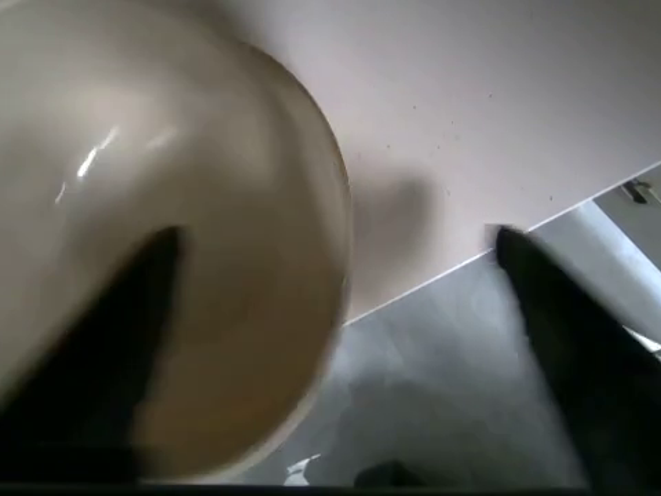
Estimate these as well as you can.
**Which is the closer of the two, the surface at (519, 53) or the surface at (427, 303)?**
It looks like the surface at (519, 53) is nearer.

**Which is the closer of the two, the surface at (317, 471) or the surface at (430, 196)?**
It looks like the surface at (430, 196) is nearer.

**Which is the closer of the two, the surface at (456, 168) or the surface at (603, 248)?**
It looks like the surface at (456, 168) is nearer.

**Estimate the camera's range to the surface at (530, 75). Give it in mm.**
Roughly 171 millimetres from the viewpoint.

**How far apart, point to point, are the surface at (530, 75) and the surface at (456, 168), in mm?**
approx 42 millimetres

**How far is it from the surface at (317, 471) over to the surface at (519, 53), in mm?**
roughly 644 millimetres

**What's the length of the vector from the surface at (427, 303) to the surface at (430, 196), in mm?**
Somewhere around 429 millimetres.

